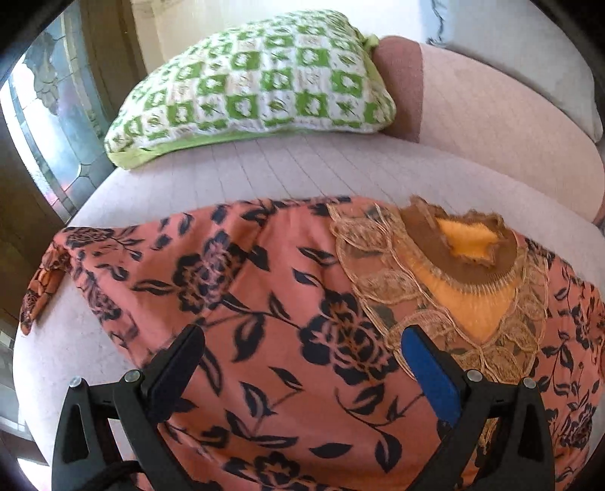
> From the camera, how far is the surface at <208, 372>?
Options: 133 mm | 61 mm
133 mm
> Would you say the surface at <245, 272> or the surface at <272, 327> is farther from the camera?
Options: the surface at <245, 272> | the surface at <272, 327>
the surface at <245, 272>
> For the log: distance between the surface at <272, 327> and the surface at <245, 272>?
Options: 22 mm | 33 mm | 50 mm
50 mm
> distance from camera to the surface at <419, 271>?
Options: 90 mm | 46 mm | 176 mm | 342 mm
176 mm
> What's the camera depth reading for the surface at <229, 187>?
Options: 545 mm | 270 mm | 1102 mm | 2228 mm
270 mm
